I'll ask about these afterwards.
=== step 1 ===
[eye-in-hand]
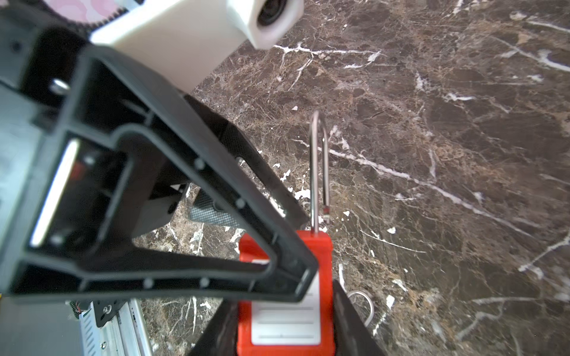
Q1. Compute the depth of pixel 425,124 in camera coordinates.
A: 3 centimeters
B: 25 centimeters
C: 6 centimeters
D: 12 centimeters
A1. B

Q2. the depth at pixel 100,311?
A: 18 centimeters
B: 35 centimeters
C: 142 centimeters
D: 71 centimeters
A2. B

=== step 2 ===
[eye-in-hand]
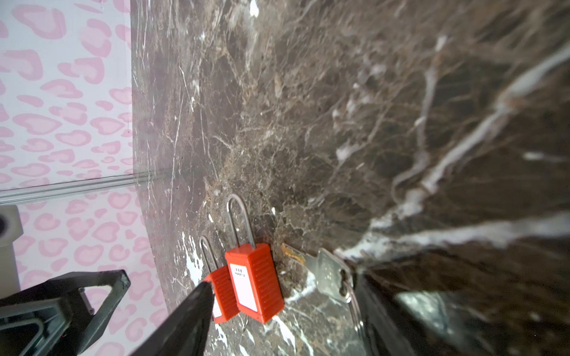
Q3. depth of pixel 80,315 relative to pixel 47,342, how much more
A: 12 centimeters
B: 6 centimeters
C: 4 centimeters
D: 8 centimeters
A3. B

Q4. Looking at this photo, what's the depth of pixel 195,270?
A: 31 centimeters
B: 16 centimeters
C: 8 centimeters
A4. A

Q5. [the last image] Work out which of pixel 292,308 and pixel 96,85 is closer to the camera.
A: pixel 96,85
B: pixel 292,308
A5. B

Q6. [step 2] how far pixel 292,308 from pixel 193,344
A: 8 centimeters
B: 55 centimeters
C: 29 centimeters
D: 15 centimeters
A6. A

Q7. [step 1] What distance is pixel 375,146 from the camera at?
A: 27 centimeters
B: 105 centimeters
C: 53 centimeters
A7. A

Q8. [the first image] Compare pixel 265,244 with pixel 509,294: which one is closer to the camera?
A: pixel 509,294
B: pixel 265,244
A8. B

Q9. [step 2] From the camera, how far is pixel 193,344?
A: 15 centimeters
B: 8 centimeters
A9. B

